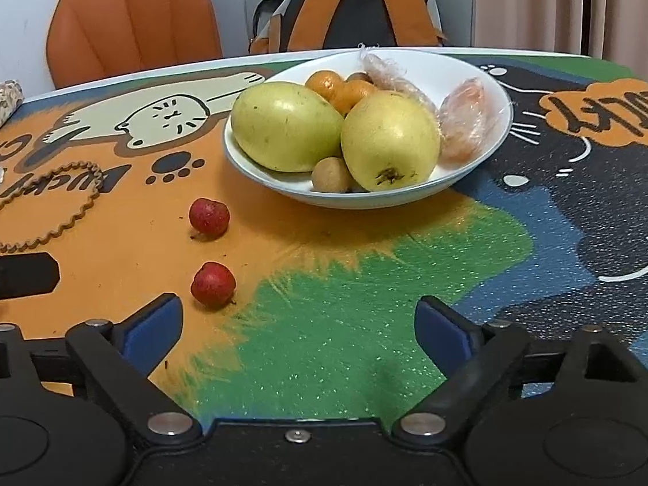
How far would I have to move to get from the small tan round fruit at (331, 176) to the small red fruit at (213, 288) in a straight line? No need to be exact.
Approximately 97 mm.
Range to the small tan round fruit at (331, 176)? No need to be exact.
Approximately 262 mm.
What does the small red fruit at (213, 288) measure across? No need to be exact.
Approximately 23 mm.
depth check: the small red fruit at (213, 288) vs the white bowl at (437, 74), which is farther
The white bowl.
